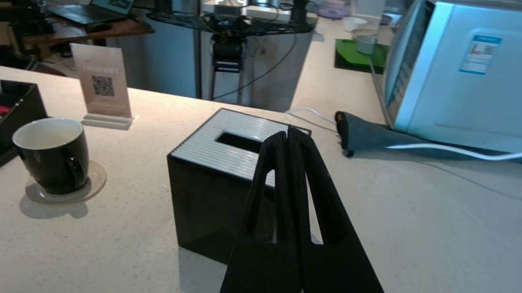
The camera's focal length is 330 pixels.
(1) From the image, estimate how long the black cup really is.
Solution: 0.121 m
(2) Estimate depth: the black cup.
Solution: 0.448 m
